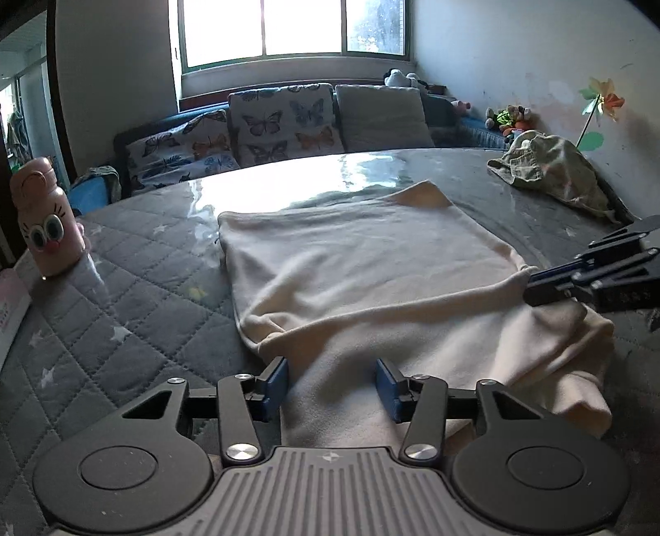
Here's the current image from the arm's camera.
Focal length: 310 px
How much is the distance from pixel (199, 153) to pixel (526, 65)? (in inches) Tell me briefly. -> Measured point to point, pixel (199, 153) and pixel (526, 65) are 84.0in apart.
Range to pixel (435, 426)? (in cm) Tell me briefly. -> From the viewpoint of this photo, pixel (435, 426) is 7.1cm away.
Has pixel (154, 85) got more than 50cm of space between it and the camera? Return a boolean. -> True
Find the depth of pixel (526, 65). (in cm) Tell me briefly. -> In camera coordinates, pixel (526, 65) has a depth of 131.0cm.
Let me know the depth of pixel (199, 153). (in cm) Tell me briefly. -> The distance between the lens and pixel (199, 153) is 142.0cm.
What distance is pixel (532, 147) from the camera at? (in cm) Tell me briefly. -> The z-distance from the camera to pixel (532, 147) is 45.8cm.
